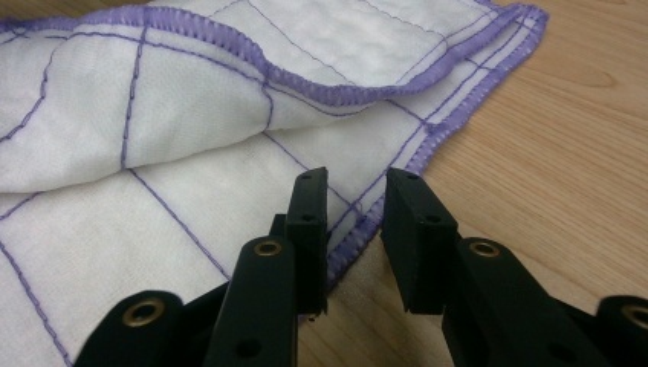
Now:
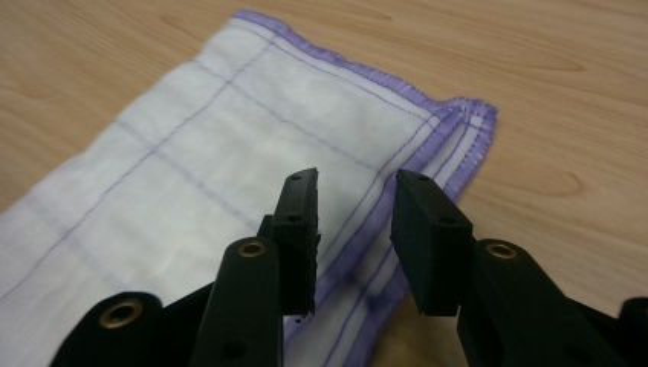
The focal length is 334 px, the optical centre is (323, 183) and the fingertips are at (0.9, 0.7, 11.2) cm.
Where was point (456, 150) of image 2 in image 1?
[508, 43]
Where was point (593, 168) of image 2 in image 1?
[626, 71]
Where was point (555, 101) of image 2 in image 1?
[599, 21]
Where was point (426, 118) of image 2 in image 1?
[486, 12]
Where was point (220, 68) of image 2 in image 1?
out of view
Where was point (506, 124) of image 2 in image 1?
[554, 34]
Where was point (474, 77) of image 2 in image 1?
out of view
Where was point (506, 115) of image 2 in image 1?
[554, 28]
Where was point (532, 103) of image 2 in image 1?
[578, 20]
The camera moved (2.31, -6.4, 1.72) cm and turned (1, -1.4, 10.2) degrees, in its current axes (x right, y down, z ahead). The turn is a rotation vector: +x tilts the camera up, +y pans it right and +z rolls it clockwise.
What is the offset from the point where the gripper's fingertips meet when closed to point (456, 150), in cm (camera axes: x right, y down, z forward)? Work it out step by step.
Match in image 1: (508, 43)
Lens distortion: small
With the camera's turn undone = (508, 43) rotated by (-1, 1.4, -10.2) degrees = (490, 17)
Parallax in y = 17 - 150 = -133 px
Pixels from centre = 17 - 183 = -166 px
Depth = (focal length × move down - pixels from centre × move ahead) / parallax = (334 × (-6.4) - (-166) × 1.72) / (-133) = (-2137.6 - (-285.52)) / (-133) = -1852.08 / (-133) = 13.9 cm
Right of the camera = (x - centre x) × depth / focal length = (456 - 323) × 13.9 / 334 = 5.5 cm
Down from the camera = (y - centre y) × depth / focal length = (150 - 183) × 13.9 / 334 = -1.4 cm
Offset = (right, down, depth) - fingertips = (5.5, -1.4, 13.9) - (0.9, 0.7, 11.2) = (4.6, -2.1, 2.7) cm
Between the fingers? no
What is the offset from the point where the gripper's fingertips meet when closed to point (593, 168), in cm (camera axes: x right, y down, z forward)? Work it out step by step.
Match in image 1: (626, 71)
Lens distortion: small
With the camera's turn undone = (626, 71) rotated by (-1, 1.4, -10.2) degrees = (614, 22)
Parallax in y = 22 - 168 = -146 px
Pixels from centre = 22 - 183 = -161 px
Depth = (focal length × move down - pixels from centre × move ahead) / parallax = (334 × (-6.4) - (-161) × 1.72) / (-146) = (-2137.6 - (-276.92)) / (-146) = -1860.68 / (-146) = 12.7 cm
Right of the camera ≈ 10.4 cm
Down from the camera ≈ -0.5 cm
Offset = (right, down, depth) - fingertips = (10.4, -0.5, 12.7) - (0.9, 0.7, 11.2) = (9.5, -1.2, 1.5) cm
Between the fingers? no
